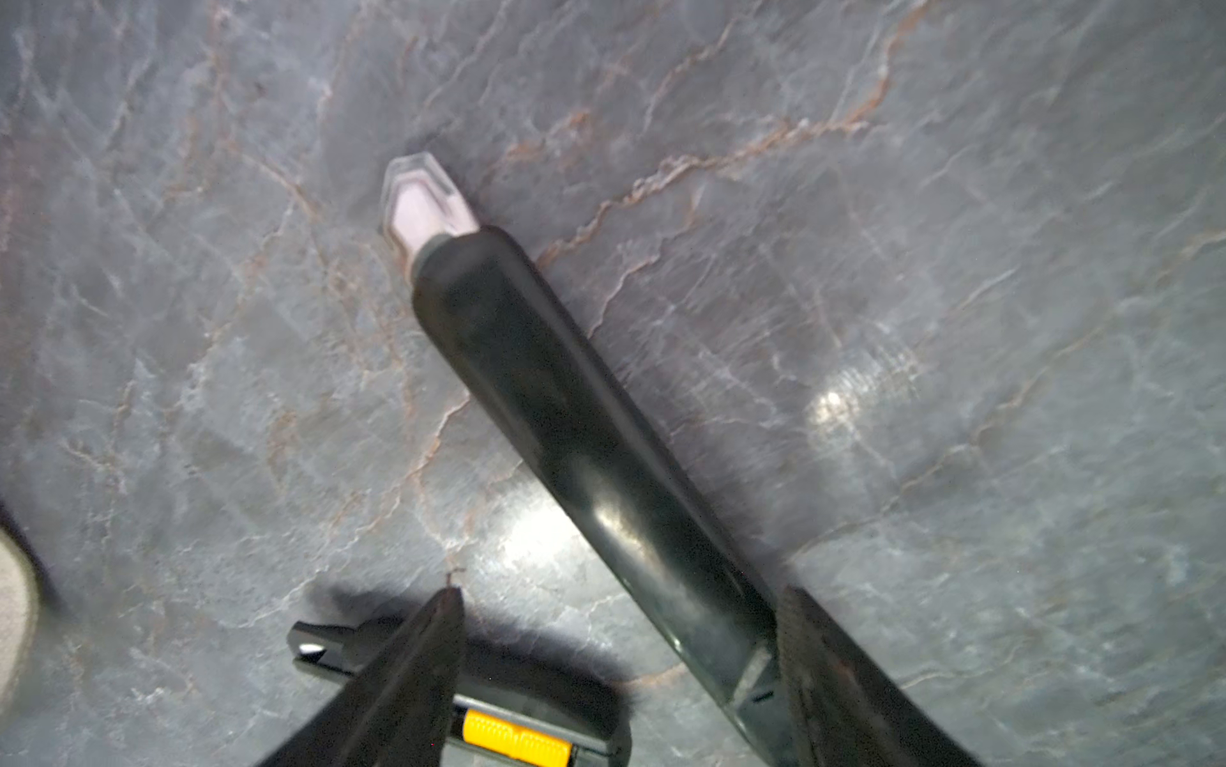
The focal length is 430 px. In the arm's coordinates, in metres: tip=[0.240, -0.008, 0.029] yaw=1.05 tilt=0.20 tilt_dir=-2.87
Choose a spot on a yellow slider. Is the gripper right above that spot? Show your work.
Yellow slider: at (491, 733)
Where the gripper would land: (621, 601)
Gap right in the image ≈ -0.040 m
Gap up in the image ≈ -0.062 m
Image right, in the arm's axes = (cos(yaw), sin(yaw)) = (cos(1.05), sin(1.05)) = (0.498, 0.867)
Image up, in the arm's axes = (-sin(yaw), cos(yaw)) = (-0.867, 0.498)
Move = gap right × image right + gap up × image up = -0.040 × (0.498, 0.867) + (-0.062) × (-0.867, 0.498) = (0.034, -0.066) m
New position = tip + move = (0.240, -0.008) + (0.034, -0.066) = (0.274, -0.074) m
Length of the move = √(0.034² + (-0.066)²) = 0.074 m
Lined up (within 0.02 m)? 0.074 ≥ 0.02, so no
